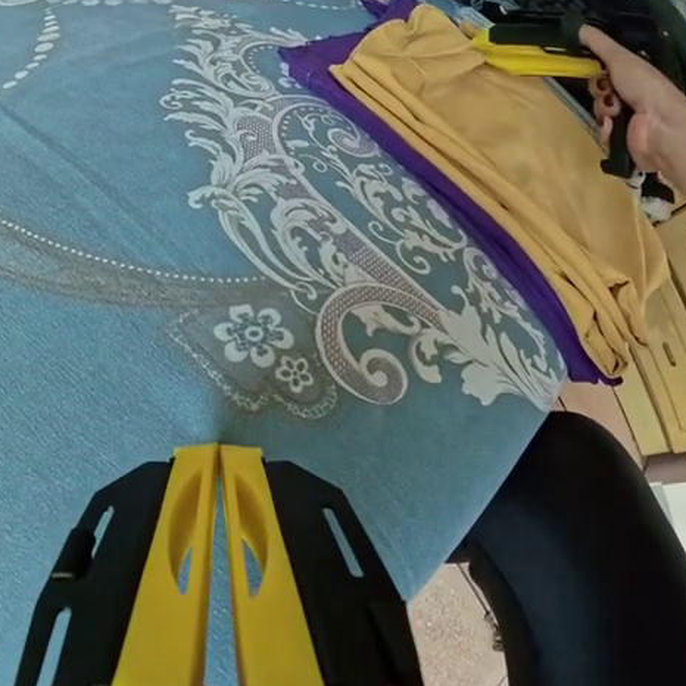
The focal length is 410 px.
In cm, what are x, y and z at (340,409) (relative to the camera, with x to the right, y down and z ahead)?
(-0.1, 4.4, 28.0)

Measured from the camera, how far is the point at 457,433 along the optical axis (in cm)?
31.7

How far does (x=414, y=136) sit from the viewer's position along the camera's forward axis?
41.1cm

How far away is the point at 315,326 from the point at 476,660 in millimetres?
1306

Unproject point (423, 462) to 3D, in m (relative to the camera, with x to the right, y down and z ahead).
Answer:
(0.060, 0.082, 0.293)

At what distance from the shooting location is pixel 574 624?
29.3 centimetres

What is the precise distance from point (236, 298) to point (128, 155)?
15.8cm

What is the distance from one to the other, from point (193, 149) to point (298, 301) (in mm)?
163

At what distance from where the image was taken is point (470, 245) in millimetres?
416

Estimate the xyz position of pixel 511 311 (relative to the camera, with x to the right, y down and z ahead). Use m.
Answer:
(0.163, -0.036, 0.403)

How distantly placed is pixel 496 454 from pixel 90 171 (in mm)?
391

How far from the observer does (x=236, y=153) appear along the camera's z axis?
13.50 inches

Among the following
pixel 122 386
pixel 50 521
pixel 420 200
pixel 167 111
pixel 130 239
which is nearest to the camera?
pixel 50 521

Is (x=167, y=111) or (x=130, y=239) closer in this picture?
(x=130, y=239)

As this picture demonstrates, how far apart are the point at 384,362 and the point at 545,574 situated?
250 mm

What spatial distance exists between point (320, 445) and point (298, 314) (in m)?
0.094

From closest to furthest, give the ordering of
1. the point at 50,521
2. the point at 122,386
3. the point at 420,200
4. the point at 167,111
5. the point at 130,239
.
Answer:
the point at 50,521
the point at 122,386
the point at 130,239
the point at 167,111
the point at 420,200

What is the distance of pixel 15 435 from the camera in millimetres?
186

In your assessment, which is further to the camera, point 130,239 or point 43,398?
point 130,239

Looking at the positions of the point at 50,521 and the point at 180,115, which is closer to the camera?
the point at 50,521

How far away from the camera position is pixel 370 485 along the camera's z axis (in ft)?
0.877

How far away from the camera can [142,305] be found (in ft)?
0.827

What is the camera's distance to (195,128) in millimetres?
339
